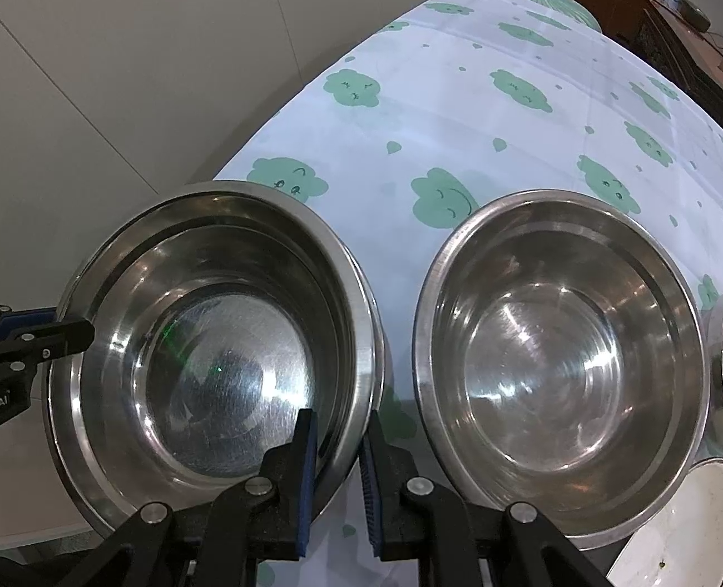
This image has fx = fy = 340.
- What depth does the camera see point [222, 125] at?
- Roughly 50.7 centimetres from the viewpoint.
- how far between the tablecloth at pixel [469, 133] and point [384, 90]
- My estimate is 8.7 centimetres.
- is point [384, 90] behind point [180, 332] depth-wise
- yes
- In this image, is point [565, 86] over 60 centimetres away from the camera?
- no
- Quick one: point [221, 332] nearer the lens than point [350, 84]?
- yes
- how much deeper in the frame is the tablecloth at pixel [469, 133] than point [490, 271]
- 6.9 centimetres more distance.
